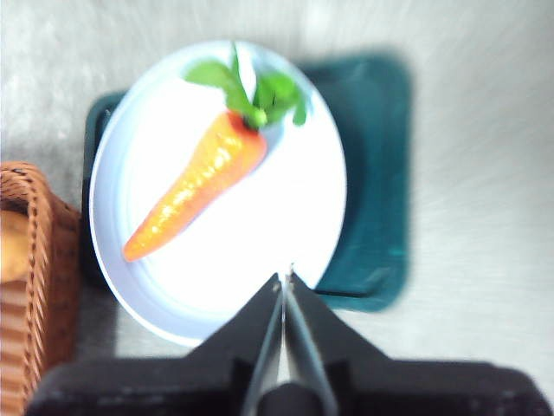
Prompt: What's the length of the vector from pixel (x=146, y=119) to pixel (x=83, y=196)?
Options: 5.7 inches | 3.8 inches
Response: 3.8 inches

Prompt: What's the length of the vector from pixel (x=378, y=54) to pixel (x=372, y=33)? In inches, please.
Response: 0.6 inches

Prompt: What's the length of the vector from pixel (x=387, y=334) to pixel (x=152, y=13)?
Options: 11.7 inches | 6.6 inches | 36.7 inches | 20.7 inches
Response: 11.7 inches

Prompt: What's the camera depth reading for pixel (x=152, y=13)?
Options: 17.6 inches | 12.4 inches | 8.7 inches | 6.1 inches
Response: 12.4 inches

Prompt: Which is farther away in this picture, pixel (x=372, y=33) or pixel (x=164, y=168)?
Options: pixel (x=372, y=33) | pixel (x=164, y=168)
Response: pixel (x=164, y=168)

Prompt: what depth is pixel (x=387, y=334) at
Options: 9.4 inches | 2.1 inches | 4.5 inches | 1.0 inches
Response: 9.4 inches

